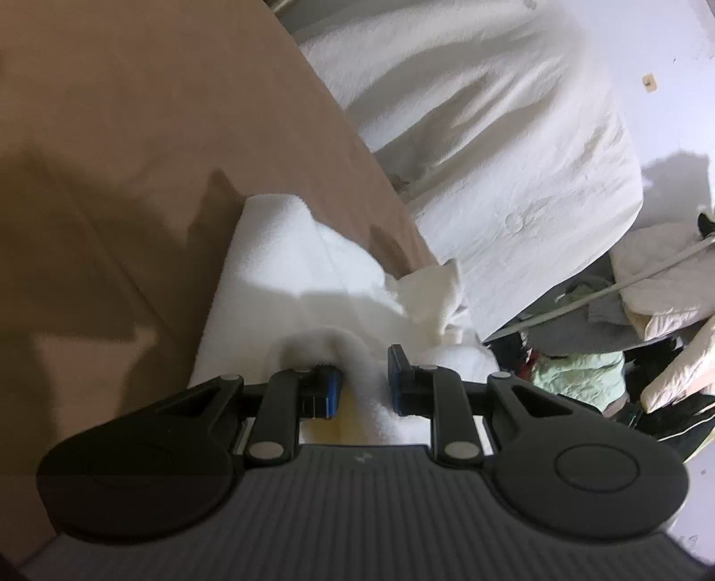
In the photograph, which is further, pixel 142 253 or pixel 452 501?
pixel 142 253

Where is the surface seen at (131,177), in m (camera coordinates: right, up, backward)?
(-0.127, 0.065, -0.143)

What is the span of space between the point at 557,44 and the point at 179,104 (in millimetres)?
705

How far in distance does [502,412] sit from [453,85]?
61.7 centimetres

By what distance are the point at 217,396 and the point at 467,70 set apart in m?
0.656

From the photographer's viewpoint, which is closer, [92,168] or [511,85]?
[92,168]

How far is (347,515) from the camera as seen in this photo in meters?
0.047

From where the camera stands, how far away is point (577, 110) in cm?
47.0

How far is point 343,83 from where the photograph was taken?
21.42 inches

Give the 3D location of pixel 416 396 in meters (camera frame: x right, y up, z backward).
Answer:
(0.017, -0.032, -0.103)

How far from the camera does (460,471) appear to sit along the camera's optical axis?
57 mm

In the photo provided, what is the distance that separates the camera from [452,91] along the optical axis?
517 mm

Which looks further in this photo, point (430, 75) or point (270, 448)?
point (430, 75)

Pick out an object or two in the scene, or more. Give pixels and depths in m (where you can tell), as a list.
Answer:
- white fleece garment (286,268)
- brown table (134,134): 0.147 m

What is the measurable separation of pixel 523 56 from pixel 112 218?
69.8 centimetres

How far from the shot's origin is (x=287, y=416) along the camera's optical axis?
0.077 metres

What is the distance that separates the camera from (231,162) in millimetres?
213

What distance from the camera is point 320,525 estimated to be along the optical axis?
0.046 m
